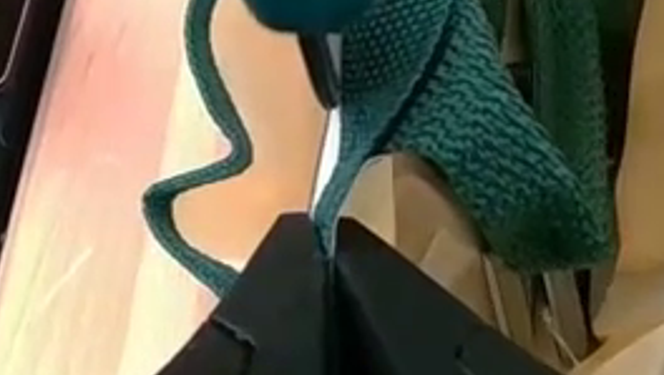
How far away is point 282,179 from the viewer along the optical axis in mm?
246

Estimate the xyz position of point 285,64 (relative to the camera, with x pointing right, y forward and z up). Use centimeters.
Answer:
(-1.5, 25.5, 3.9)

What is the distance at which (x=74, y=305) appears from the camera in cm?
24.8

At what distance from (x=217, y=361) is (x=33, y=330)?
0.661 feet

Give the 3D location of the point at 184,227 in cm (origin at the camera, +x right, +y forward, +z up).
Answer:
(-4.5, 24.7, -1.2)

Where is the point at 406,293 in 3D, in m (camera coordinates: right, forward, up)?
(0.007, 0.081, -0.010)

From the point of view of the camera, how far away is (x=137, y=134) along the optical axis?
0.258 metres

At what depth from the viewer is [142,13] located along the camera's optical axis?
268 millimetres

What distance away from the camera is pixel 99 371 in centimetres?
24.2

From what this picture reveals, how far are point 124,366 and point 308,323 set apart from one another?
181mm

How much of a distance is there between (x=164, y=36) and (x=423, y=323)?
20.9 cm

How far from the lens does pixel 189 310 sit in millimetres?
241

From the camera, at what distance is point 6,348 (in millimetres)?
249

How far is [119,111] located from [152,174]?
0.025 m

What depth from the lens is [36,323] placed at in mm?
249

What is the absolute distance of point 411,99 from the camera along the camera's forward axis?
10.9cm

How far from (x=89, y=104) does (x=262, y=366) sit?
0.215 m
